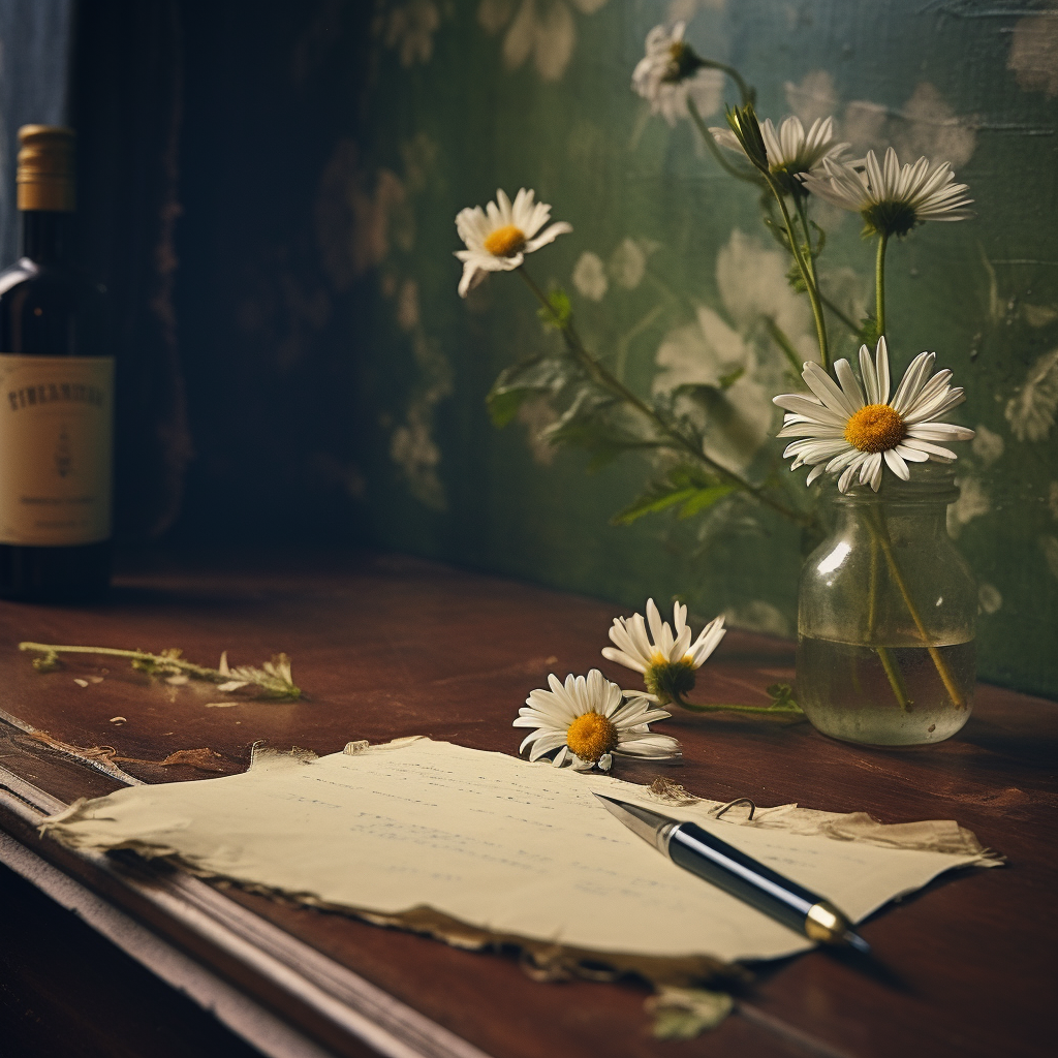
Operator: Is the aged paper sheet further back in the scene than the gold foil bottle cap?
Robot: nope
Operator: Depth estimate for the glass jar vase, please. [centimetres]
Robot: 79.4 cm
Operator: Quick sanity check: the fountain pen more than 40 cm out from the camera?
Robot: yep
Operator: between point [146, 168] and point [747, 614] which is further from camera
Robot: point [146, 168]
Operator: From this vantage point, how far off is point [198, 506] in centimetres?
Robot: 137.1 cm
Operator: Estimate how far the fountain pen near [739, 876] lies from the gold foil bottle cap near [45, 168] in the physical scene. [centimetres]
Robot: 62.4 cm
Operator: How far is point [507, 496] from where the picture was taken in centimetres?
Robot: 124.3 cm
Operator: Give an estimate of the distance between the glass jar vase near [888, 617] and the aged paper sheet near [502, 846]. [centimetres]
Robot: 22.1 cm
